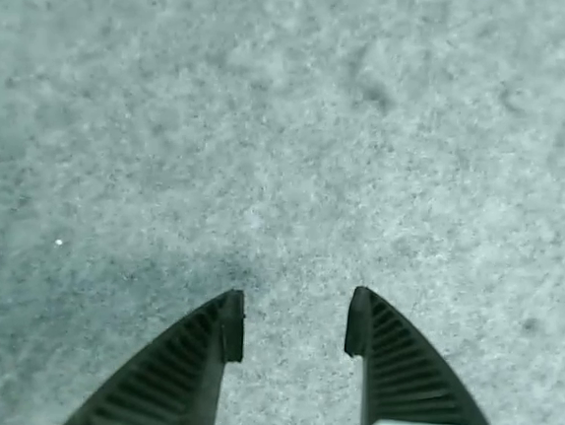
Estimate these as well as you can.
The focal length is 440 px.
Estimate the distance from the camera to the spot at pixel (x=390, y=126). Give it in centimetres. 15.8
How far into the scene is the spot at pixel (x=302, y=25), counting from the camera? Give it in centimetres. 15.1
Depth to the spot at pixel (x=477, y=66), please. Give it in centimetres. 16.0
